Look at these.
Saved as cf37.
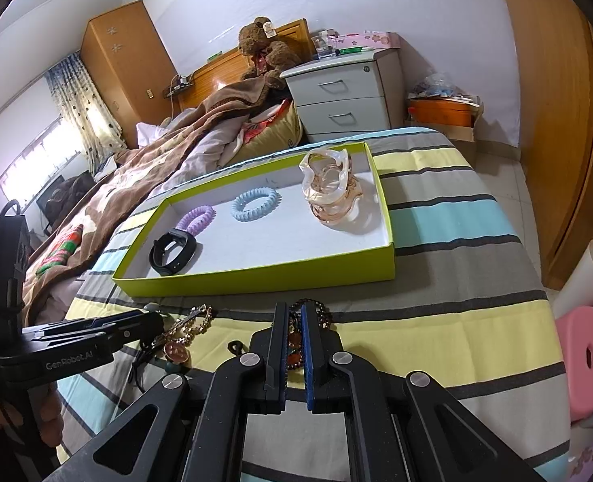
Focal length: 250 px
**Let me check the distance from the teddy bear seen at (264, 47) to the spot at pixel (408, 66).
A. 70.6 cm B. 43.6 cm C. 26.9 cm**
A. 70.6 cm

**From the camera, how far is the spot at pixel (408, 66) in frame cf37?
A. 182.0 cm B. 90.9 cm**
B. 90.9 cm

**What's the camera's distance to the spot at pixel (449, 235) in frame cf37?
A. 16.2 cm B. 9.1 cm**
A. 16.2 cm

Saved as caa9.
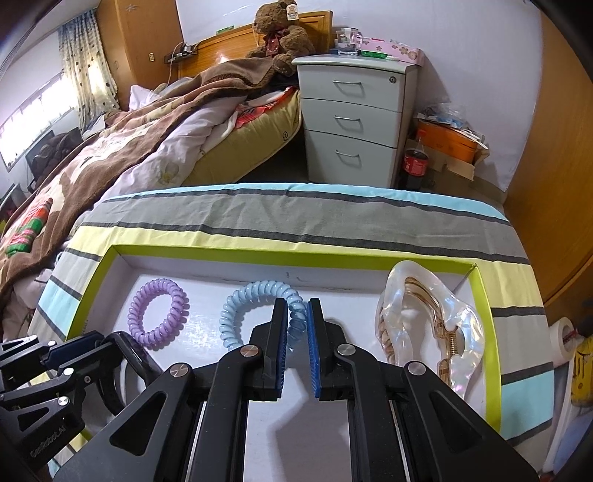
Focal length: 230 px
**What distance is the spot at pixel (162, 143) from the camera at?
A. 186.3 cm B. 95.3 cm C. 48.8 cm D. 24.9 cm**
C. 48.8 cm

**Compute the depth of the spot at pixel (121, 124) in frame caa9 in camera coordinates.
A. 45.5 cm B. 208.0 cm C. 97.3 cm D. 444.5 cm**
C. 97.3 cm

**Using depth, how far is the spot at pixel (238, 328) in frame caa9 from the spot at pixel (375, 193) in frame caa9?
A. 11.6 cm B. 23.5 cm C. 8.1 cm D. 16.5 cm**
D. 16.5 cm

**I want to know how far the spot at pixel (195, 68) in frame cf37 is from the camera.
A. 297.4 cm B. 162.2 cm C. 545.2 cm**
B. 162.2 cm

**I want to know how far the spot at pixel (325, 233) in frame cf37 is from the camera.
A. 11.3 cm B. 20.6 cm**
B. 20.6 cm

